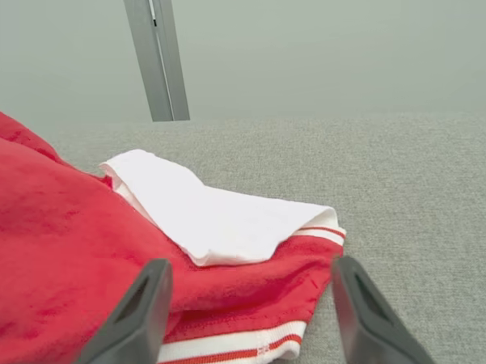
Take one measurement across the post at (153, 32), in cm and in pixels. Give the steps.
Physical span ≈ 7.4 cm
Opposite edges: (132, 37), (175, 28)
Span in pixels = √((175 − 132)² + (37 − 28)²) = 44 px
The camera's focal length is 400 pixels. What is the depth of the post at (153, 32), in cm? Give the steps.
Distance = focal length × physical span ÷ span in pixels = 400 × 7.4 ÷ 44 = 67.3 cm
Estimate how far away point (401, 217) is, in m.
0.242
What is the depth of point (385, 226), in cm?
23.7
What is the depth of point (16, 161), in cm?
17.4
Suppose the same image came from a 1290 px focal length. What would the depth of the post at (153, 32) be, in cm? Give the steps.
Distance = focal length × physical span ÷ span in pixels = 1290 × 7.4 ÷ 44 = 217.0 cm
